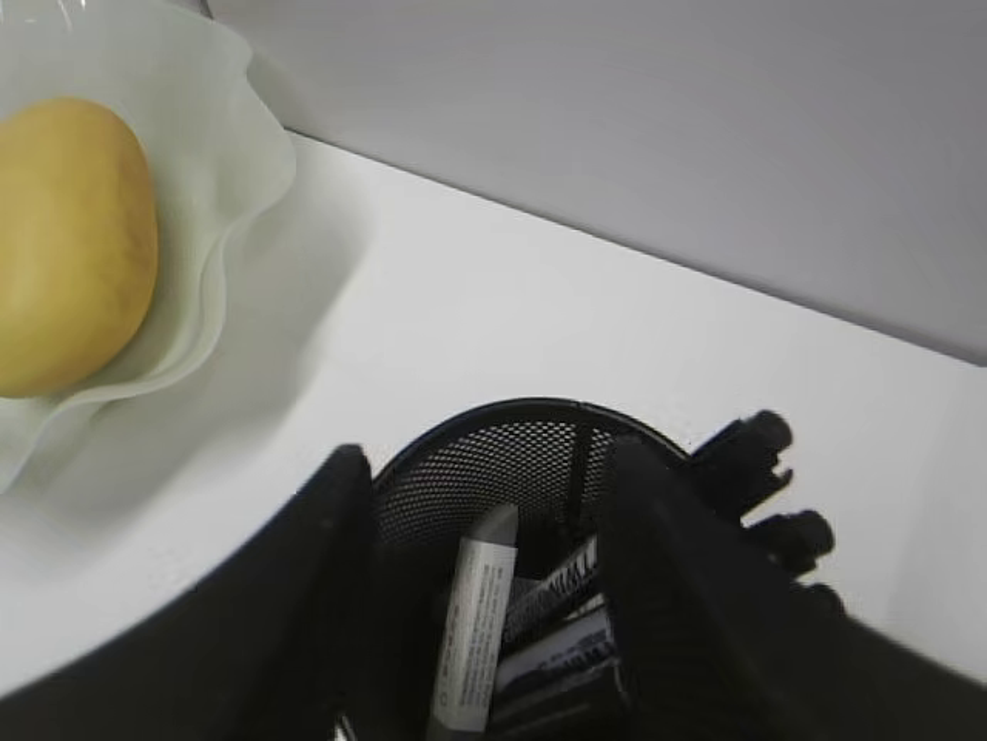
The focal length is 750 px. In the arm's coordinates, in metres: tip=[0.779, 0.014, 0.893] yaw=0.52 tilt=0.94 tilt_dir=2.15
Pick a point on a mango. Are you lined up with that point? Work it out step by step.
Mango: at (77, 189)
Spot straight below the gripper: (502, 552)
Offset right in the image ≈ -0.139 m
Offset up in the image ≈ 0.132 m
Image right, in the arm's axes = (cos(yaw), sin(yaw)) = (cos(0.52), sin(0.52)) = (0.868, 0.497)
Image up, in the arm's axes = (-sin(yaw), cos(yaw)) = (-0.497, 0.868)
Move = offset right · image right + offset up · image up = -0.139 · (0.868, 0.497) + 0.132 · (-0.497, 0.868) = (-0.186, 0.045) m
Goal = tip + move = (0.779, 0.014) + (-0.186, 0.045) = (0.593, 0.059) m
Length of the move = √((-0.186)² + 0.045²) = 0.191 m
Lined up (within 0.02 m)? 0.191 ≥ 0.02, so no
